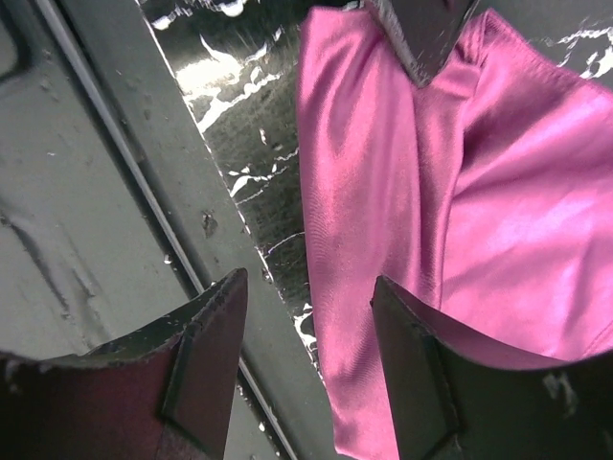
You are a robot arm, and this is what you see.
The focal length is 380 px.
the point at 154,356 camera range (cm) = 7
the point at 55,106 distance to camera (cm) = 17
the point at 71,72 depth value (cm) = 17
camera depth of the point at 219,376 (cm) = 11
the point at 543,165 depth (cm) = 18
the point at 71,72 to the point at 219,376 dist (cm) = 16
